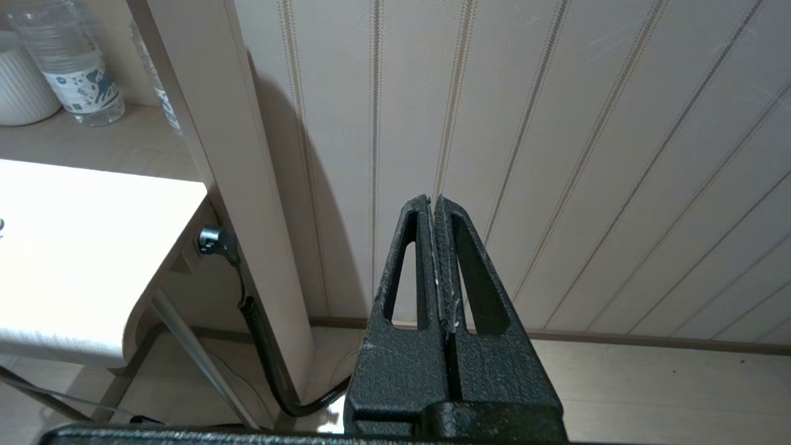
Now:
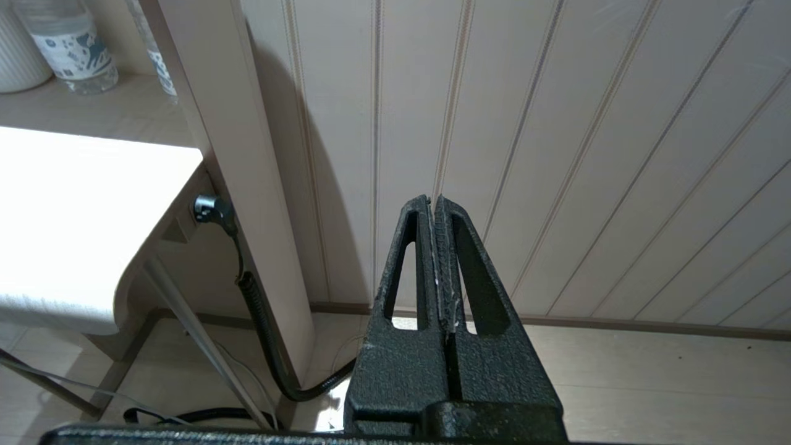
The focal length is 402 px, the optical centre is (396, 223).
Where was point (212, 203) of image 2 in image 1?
[216, 235]
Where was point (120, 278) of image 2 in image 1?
[129, 315]
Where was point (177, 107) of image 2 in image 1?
[182, 139]
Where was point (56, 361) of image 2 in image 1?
[57, 377]
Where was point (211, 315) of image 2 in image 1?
[209, 329]
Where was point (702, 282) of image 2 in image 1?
[695, 299]
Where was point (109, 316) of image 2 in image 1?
[118, 352]
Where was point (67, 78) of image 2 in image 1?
[75, 112]
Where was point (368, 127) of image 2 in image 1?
[367, 153]
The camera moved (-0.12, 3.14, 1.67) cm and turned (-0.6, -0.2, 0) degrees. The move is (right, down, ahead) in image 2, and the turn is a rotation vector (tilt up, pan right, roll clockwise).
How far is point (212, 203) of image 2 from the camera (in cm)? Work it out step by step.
Same point in image 1: (216, 235)
Lens distortion: small
With the camera's turn undone = (216, 235) rotated by (0.6, 0.2, 0) degrees = (218, 231)
Disparity in y = 231 - 203 = 28 px
Pixels from centre = 231 - 223 = 8 px
Depth = (focal length × move down - pixels from centre × move ahead) / disparity = (402 × 3.14 - 8 × 1.67) / 28 = (1262.28 - 13.36) / 28 = 1248.92 / 28 = 44.6 cm
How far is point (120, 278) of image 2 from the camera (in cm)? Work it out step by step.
Same point in image 1: (129, 315)
Lens distortion: small
With the camera's turn undone = (129, 315) rotated by (0.6, 0.2, 0) degrees = (132, 310)
Disparity in y = 310 - 278 = 32 px
Pixels from centre = 310 - 223 = 87 px
Depth = (focal length × move down - pixels from centre × move ahead) / disparity = (402 × 3.14 - 87 × 1.67) / 32 = (1262.28 - 145.29) / 32 = 1116.99 / 32 = 34.9 cm
